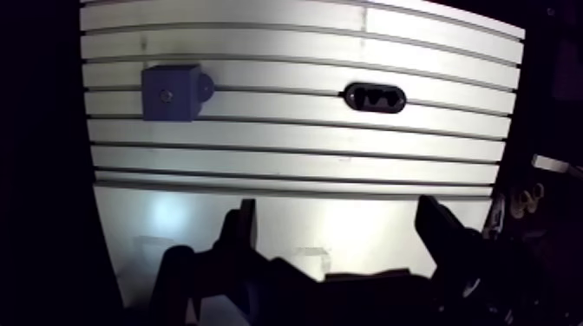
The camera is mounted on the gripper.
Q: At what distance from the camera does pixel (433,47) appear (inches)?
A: ~19.2 inches
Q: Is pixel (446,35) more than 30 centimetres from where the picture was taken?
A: yep
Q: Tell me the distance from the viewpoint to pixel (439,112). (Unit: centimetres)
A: ~52.8 centimetres
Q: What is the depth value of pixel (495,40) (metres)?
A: ~0.472 metres
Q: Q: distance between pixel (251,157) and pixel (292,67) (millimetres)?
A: ~164 millimetres
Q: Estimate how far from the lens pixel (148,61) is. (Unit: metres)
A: ~0.488 metres
